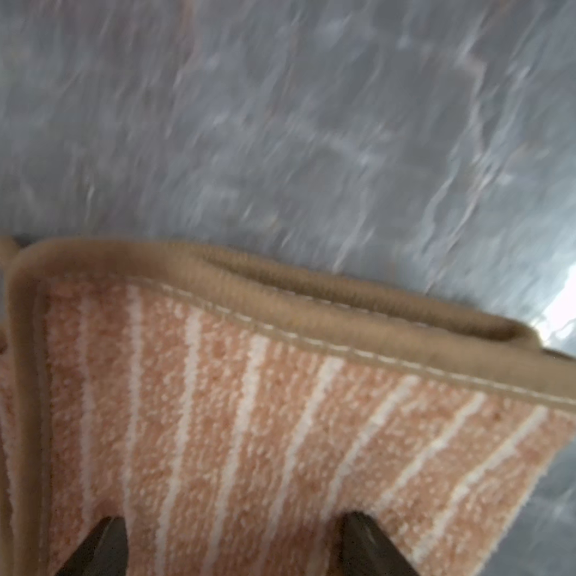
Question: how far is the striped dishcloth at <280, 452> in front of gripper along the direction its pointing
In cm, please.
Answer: ~0.6 cm

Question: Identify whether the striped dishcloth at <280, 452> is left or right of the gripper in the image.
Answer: right

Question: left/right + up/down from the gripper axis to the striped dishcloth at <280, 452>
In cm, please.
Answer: right: 1.1 cm; up: 2.0 cm

